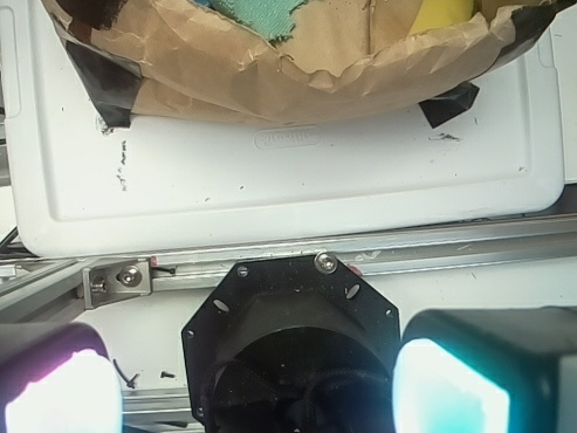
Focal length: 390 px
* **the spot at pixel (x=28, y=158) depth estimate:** 281 mm
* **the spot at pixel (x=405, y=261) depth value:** 303 mm
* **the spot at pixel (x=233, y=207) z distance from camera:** 295 mm
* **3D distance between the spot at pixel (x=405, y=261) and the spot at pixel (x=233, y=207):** 137 mm
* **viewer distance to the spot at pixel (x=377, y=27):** 287 mm
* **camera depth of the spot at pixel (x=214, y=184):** 294 mm
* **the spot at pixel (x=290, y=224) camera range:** 297 mm
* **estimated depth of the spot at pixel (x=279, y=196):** 297 mm
